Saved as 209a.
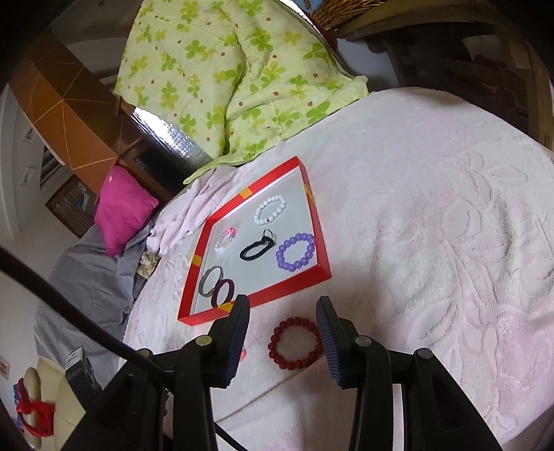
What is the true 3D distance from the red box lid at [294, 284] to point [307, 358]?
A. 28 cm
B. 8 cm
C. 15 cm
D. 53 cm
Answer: B
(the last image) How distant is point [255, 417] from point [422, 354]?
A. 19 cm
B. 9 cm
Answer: A
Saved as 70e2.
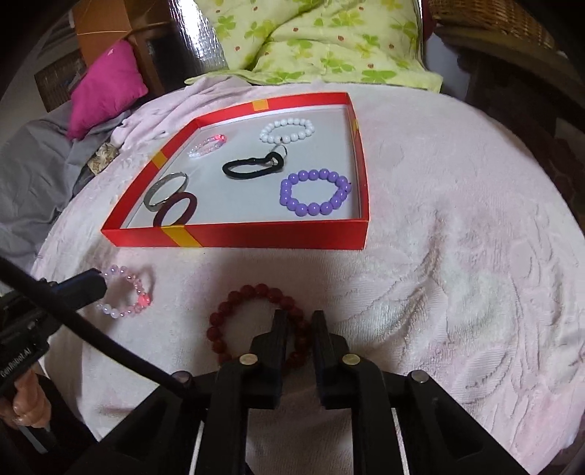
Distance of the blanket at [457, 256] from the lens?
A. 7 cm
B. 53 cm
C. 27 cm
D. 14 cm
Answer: D
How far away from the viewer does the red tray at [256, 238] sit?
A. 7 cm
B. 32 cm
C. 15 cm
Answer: C
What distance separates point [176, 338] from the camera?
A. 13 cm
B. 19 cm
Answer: A
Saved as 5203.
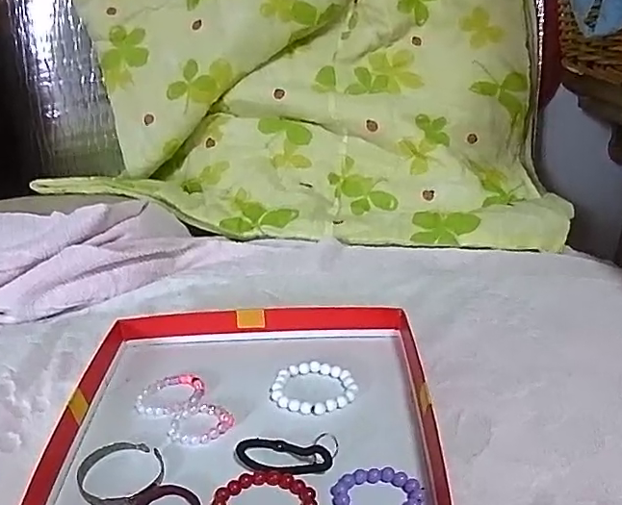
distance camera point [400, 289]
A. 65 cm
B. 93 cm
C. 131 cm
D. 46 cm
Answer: A
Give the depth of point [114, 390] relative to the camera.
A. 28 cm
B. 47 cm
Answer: B
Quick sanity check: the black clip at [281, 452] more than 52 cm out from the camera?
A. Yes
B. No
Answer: B
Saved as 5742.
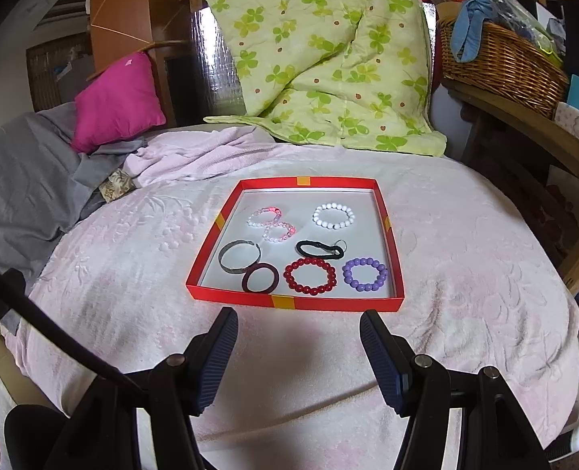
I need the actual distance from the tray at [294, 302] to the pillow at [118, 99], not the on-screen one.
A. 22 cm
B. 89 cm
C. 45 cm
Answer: B
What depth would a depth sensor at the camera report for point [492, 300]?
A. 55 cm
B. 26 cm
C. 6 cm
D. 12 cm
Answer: B
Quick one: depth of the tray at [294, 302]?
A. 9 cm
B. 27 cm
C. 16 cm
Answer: B
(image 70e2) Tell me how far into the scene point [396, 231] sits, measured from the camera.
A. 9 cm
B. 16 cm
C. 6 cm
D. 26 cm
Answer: B
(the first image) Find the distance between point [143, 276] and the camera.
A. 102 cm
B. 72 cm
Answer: B
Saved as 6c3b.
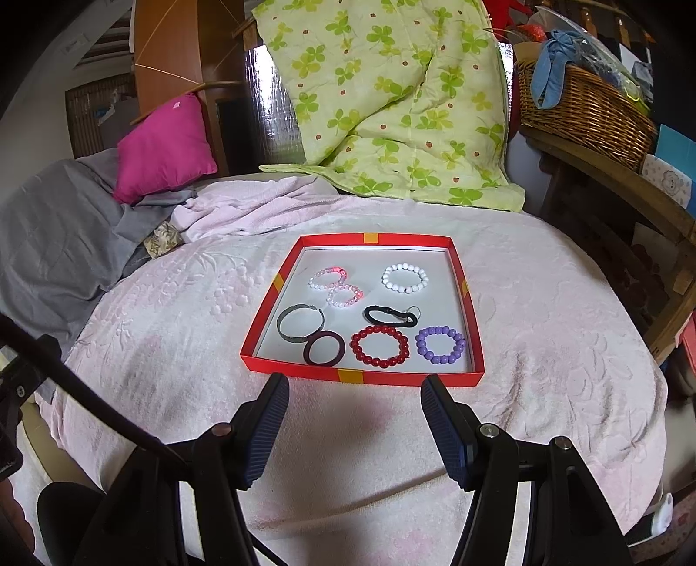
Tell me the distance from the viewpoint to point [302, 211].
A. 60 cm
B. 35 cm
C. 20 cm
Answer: A
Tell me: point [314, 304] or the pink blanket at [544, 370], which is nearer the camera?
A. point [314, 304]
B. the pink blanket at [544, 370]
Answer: B
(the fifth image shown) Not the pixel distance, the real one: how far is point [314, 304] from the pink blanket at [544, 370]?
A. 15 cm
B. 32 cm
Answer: B
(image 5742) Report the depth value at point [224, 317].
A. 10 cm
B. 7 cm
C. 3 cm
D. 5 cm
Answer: A
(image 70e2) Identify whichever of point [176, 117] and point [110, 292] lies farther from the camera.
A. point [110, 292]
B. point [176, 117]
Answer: B
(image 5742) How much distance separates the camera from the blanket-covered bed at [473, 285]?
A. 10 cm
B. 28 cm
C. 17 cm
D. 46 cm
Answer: B
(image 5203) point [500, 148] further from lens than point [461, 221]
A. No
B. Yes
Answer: B
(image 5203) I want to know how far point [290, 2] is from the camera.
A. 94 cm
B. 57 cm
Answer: A
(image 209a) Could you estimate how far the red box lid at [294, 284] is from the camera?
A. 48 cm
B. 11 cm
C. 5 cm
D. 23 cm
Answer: D
